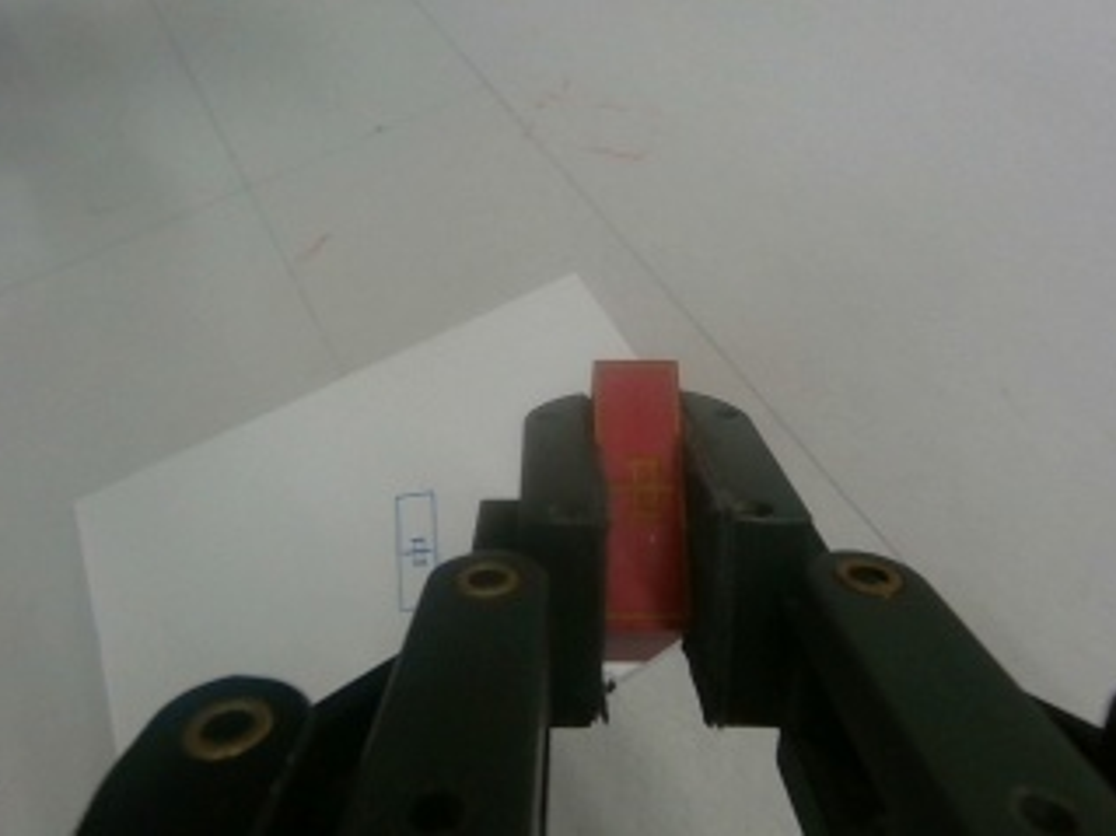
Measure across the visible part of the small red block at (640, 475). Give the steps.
Actual span ~ 3.8 cm
Edge pixels: (634, 363), (650, 660)
Apparent span = sqrt((650 - 634)**2 + (660 - 363)**2) = 297 px
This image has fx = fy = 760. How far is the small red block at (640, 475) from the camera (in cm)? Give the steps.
Distance from the camera = focal length * actual span / apparent span = 760 * 3.8 / 297 = 9.7 cm
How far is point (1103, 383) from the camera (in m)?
0.193
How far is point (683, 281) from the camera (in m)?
0.221
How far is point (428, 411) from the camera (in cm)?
20.4
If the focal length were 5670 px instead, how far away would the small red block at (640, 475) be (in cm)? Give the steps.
Distance from the camera = focal length * actual span / apparent span = 5670 * 3.8 / 297 = 72.5 cm
